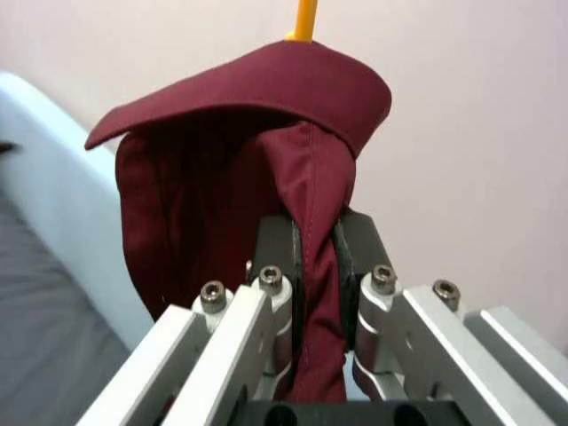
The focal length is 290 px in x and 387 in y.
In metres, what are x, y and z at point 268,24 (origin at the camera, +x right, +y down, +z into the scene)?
(-0.030, -0.336, 0.674)

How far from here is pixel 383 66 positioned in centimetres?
58.8

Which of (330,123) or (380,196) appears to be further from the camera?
(380,196)

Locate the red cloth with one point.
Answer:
(315,267)

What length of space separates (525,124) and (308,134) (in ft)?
1.849

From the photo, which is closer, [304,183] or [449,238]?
[304,183]

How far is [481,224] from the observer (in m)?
0.542

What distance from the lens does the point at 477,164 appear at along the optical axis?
0.536 m

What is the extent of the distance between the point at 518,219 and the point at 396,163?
0.737 feet

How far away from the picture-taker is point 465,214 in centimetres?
55.3

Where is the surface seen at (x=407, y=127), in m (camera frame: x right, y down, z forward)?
(0.258, -0.134, 0.586)

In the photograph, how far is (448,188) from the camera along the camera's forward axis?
0.563m

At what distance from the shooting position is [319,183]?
0.113 metres

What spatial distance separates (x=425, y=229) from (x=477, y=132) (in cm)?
16.4

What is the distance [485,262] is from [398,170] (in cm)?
20.9

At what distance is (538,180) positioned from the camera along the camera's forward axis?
49.5 centimetres

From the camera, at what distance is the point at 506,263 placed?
0.531m
